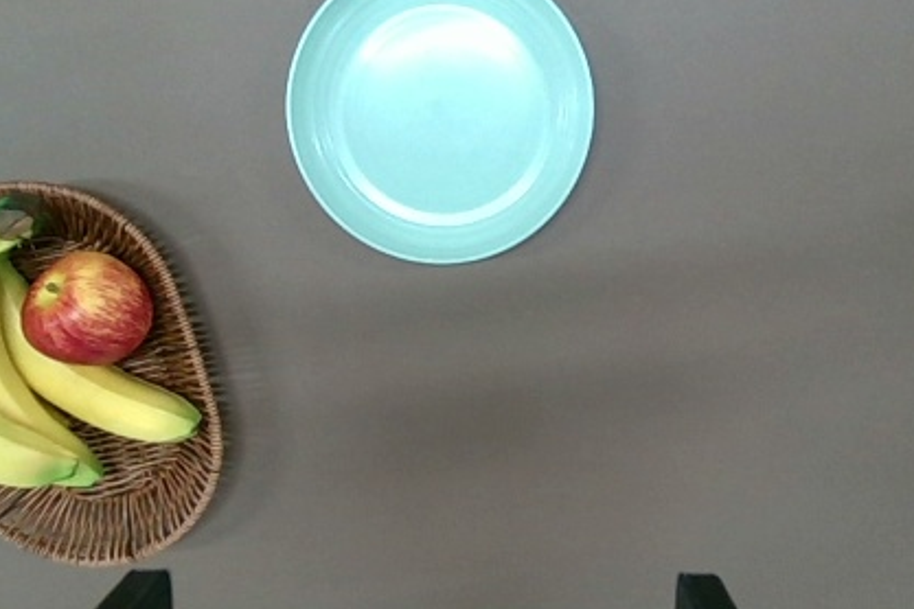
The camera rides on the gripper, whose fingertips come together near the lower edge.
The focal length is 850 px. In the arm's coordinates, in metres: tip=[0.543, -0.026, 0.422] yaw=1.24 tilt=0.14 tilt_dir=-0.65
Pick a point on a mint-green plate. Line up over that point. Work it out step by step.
Mint-green plate: at (441, 101)
Going straight down, the gripper lands at: (492, 225)
Error right in the picture ~ -0.032 m
Error up in the picture ~ 0.081 m
Picture right, in the arm's axes = (cos(yaw), sin(yaw)) = (cos(1.24), sin(1.24)) = (0.325, 0.946)
Picture up, in the arm's axes = (-sin(yaw), cos(yaw)) = (-0.946, 0.325)
Move = error right * picture right + error up * picture up = -0.032 * (0.325, 0.946) + 0.081 * (-0.946, 0.325) = (-0.087, -0.004) m
Goal = tip + move = (0.543, -0.026) + (-0.087, -0.004) = (0.456, -0.030) m
Length of the move = sqrt((-0.087)**2 + (-0.004)**2) = 0.087 m
Lined up to begin with (within 0.02 m)? 0.087 >= 0.02, so no
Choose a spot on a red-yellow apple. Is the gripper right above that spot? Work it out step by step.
Red-yellow apple: at (86, 314)
Going straight down, the gripper lands at: (492, 225)
Error right in the picture ~ -0.256 m
Error up in the picture ~ -0.043 m
Picture right, in the arm's axes = (cos(yaw), sin(yaw)) = (cos(1.24), sin(1.24)) = (0.325, 0.946)
Picture up, in the arm's axes = (-sin(yaw), cos(yaw)) = (-0.946, 0.325)
Move = error right * picture right + error up * picture up = -0.256 * (0.325, 0.946) + (-0.043) * (-0.946, 0.325) = (-0.043, -0.256) m
Goal = tip + move = (0.543, -0.026) + (-0.043, -0.256) = (0.500, -0.282) m
Length of the move = sqrt((-0.043)**2 + (-0.256)**2) = 0.260 m
Lined up (within 0.02 m)? 0.260 >= 0.02, so no
